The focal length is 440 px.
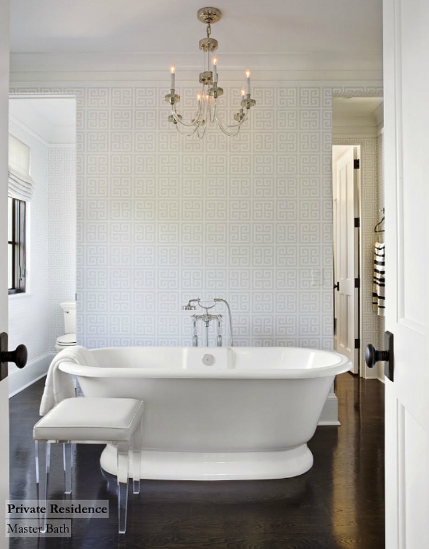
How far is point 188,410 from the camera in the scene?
2.40m

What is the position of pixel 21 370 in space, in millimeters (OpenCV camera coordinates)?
(-1830, 910, 4164)

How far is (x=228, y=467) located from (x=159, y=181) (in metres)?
2.13

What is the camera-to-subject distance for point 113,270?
11.4 ft

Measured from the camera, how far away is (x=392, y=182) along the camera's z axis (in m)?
1.02

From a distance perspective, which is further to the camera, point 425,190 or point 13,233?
point 13,233

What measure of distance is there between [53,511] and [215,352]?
1.35 metres

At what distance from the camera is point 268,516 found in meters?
2.07

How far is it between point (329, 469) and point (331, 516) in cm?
50

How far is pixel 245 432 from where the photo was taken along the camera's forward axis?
2432 millimetres

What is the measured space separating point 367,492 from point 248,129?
259 cm

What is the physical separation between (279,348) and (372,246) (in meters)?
2.11

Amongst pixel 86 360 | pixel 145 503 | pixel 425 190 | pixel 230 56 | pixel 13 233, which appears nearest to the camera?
pixel 425 190

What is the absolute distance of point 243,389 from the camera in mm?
2375

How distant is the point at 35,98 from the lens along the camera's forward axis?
3535 mm

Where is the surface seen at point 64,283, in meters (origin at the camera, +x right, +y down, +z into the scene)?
(-1.75, 0.10, 5.11)

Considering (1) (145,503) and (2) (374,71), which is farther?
(2) (374,71)

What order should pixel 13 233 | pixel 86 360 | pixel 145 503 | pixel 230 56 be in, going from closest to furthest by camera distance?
pixel 145 503, pixel 86 360, pixel 230 56, pixel 13 233

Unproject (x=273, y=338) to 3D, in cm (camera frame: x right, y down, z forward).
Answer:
(47, 50, 345)

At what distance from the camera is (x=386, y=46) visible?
1.06 m

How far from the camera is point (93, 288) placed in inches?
137

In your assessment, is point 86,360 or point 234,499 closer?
point 234,499

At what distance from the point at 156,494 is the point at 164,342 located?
4.43ft
